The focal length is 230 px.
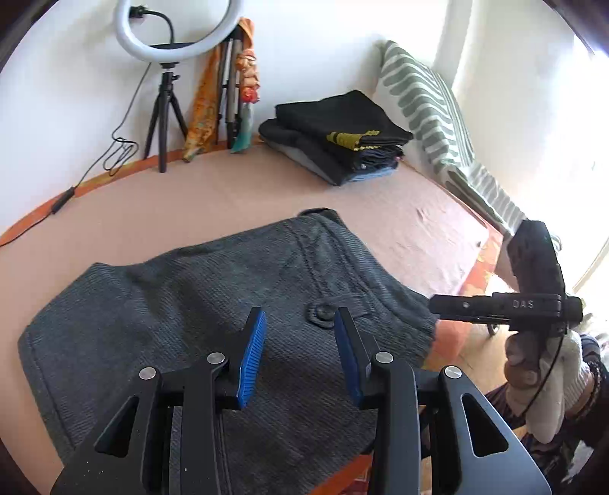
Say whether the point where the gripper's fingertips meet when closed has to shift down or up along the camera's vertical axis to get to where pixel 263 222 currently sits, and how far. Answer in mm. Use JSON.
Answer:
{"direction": "up", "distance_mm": 78}

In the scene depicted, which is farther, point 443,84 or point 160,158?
point 443,84

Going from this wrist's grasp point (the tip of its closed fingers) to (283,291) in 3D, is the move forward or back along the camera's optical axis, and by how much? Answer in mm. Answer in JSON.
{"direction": "forward", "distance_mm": 73}

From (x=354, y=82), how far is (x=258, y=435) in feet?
2.958

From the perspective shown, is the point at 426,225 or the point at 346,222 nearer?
the point at 346,222

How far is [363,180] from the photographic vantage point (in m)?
0.474

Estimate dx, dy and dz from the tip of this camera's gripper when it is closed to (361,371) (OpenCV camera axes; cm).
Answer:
(2.1, 0.5, -6.0)

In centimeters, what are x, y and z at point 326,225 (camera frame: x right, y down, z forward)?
(3.0, -3.1, 27.1)

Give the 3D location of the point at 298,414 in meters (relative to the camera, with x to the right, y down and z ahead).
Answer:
(-0.002, 0.112, 0.135)

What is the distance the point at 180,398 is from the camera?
2.40 inches

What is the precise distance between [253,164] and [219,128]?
0.482 ft

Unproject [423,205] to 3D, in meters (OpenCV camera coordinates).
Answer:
(0.270, -0.105, 0.460)

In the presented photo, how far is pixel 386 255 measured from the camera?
0.320 meters

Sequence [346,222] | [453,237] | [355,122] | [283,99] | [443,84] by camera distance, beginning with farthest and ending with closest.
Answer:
[443,84] → [283,99] → [355,122] → [453,237] → [346,222]

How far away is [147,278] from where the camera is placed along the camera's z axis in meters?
0.186

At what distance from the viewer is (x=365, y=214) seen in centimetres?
38.2

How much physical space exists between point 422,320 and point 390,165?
35.2cm

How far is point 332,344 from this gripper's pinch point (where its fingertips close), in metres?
0.067

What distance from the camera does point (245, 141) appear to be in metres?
0.449

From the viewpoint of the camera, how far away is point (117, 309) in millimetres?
166

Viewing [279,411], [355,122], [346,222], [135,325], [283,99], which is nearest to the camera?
[279,411]

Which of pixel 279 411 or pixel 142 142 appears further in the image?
pixel 142 142

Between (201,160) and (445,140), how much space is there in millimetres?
707

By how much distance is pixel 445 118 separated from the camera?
26.76 inches

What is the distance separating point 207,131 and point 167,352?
45.8 centimetres

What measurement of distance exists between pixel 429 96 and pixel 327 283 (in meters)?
0.788

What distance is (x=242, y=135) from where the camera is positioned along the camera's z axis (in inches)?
17.54
